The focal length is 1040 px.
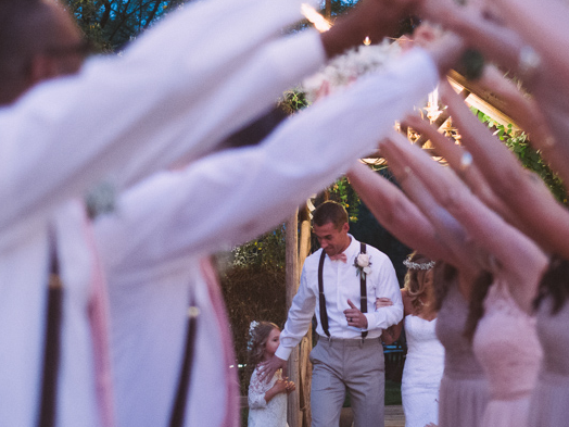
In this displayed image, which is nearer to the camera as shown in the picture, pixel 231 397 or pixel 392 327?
pixel 231 397

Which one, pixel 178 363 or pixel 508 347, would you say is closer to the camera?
pixel 178 363

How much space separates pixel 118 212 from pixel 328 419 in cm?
644

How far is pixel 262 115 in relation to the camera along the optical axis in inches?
112

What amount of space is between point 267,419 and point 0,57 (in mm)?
7138

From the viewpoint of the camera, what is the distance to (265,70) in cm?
213

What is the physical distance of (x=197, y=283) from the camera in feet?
7.15

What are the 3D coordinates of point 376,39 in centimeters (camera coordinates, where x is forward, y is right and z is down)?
(263, 23, -44)

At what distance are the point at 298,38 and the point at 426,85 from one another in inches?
11.8

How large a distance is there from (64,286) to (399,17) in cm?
108

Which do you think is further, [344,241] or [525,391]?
[344,241]

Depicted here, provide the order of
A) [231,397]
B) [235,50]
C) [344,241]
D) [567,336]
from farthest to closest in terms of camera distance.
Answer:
[344,241], [567,336], [231,397], [235,50]

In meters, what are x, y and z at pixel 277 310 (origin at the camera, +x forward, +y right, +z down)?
(17.78, -0.11, 1.63)

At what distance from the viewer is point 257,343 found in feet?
31.0

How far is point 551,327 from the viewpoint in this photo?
337 centimetres

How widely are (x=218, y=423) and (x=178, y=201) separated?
45cm

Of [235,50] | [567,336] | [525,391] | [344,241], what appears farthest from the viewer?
[344,241]

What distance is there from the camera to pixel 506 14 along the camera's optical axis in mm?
1718

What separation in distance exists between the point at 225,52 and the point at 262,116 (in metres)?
1.04

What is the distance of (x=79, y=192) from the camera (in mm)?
1788

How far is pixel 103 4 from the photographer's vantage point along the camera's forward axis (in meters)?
16.0

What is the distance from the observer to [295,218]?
10841 millimetres

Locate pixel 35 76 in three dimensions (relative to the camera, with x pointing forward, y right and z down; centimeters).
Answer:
(193, -45, -25)
